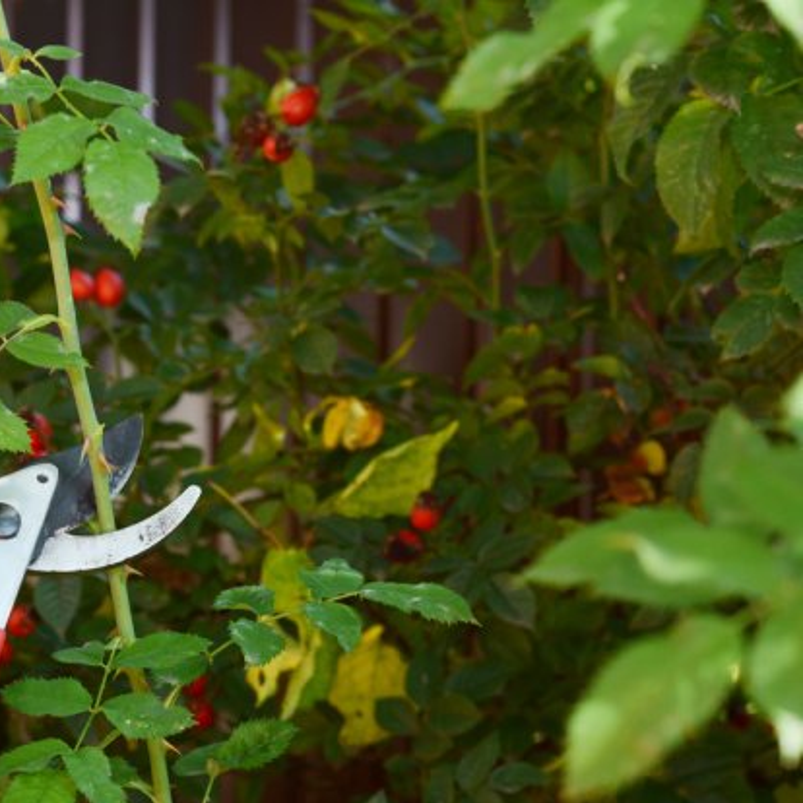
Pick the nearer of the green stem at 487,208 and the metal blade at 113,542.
metal blade

